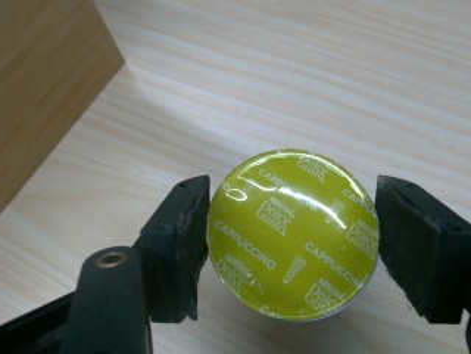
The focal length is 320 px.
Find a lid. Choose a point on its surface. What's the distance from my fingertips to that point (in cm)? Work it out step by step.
Where the fingertips would meet: pixel (289, 201), depth ≈ 11.2 cm
Lid: pixel (293, 236), depth ≈ 8.3 cm
Ahead = object depth − fingertip depth = 8.3 − 11.2 = -2.9 cm
Right of the fingertips ≈ -0.1 cm
Down from the fingertips ≈ 0.7 cm
Total distance = √(ahead² + right² + down²) = √((-2.9)² + (-0.1)² + 0.7²) = 3.0 cm
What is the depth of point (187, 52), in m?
0.193
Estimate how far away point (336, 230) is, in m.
0.083
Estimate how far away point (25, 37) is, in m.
0.131
